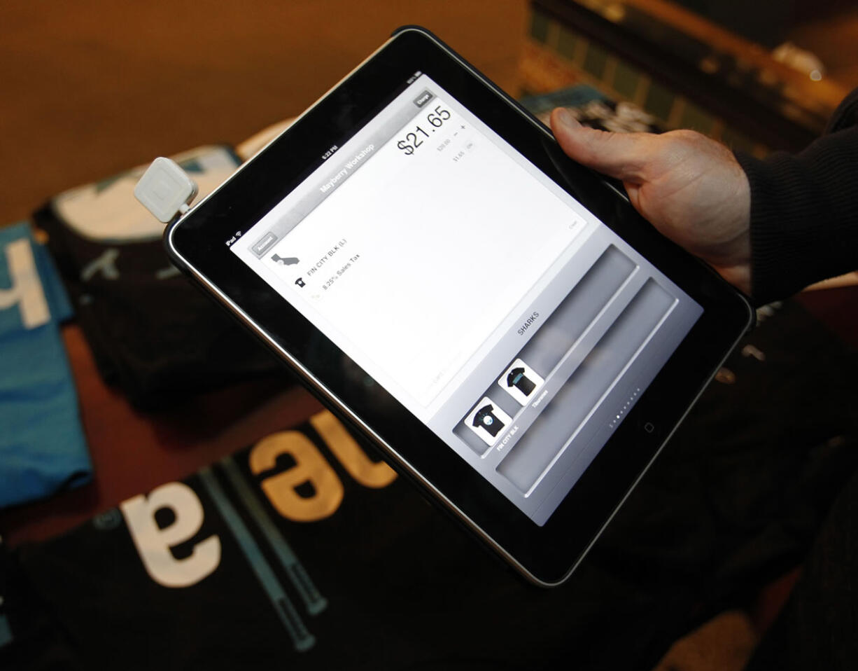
what is distance of the ipad tablet to the camera
Use cm. A rough figure will do.

41 cm.

Determine whether the ipad tablet is wider than 30 cm.

No.

From the image, estimate how long the ipad tablet really is. Use cm. A rough figure will do.

23 cm.

